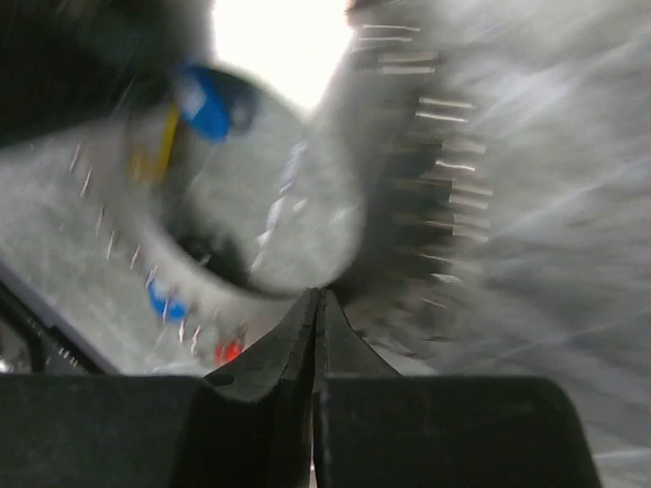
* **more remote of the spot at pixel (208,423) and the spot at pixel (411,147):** spot at pixel (411,147)
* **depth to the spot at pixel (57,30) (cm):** 10.3
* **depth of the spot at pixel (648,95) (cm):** 9.0
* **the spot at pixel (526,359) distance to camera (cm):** 12.8
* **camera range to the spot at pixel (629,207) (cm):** 9.9
